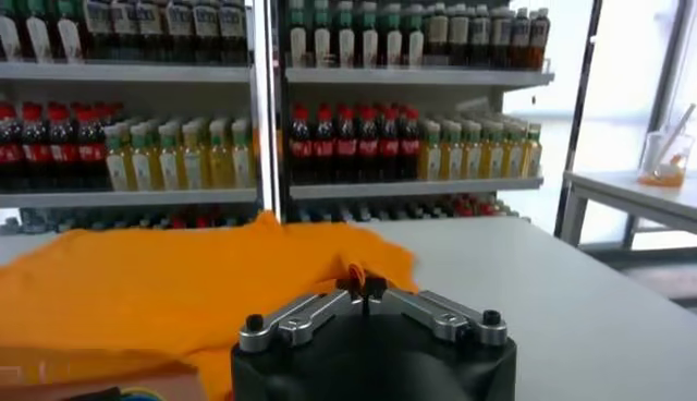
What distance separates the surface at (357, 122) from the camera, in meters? 1.168 meters
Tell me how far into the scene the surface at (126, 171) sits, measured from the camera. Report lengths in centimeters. 107.1 centimeters
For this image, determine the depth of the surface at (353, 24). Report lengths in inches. 43.8 inches
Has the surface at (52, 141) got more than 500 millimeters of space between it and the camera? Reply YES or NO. YES
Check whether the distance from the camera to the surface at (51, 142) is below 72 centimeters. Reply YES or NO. NO
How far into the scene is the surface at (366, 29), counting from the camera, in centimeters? 110.8 centimeters
